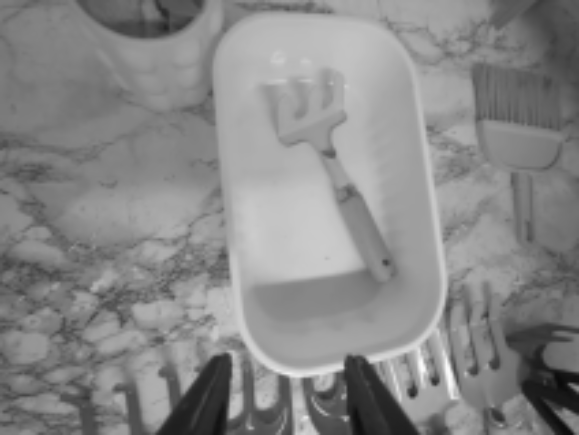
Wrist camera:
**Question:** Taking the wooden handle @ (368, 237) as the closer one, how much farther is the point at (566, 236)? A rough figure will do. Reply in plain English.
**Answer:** The point at (566, 236) is 0.08 m farther back.

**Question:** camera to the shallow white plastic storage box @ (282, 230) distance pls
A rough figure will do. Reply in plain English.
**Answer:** The shallow white plastic storage box @ (282, 230) sits about 0.25 m away.

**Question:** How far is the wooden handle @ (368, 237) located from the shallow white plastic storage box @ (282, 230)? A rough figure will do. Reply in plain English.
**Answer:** approx 0.08 m

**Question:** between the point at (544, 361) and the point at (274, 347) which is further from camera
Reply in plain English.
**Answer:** My answer is the point at (544, 361).

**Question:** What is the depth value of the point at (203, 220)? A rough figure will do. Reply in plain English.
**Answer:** The depth is 0.23 m.

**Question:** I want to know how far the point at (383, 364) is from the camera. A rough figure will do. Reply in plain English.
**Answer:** Maybe 0.25 m.

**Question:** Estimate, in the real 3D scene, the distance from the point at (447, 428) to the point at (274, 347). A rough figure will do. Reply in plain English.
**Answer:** ~0.20 m

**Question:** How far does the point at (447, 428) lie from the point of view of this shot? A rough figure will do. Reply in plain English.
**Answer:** That's 0.25 m.

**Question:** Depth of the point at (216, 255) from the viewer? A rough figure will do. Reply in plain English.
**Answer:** I'd estimate 0.23 m.

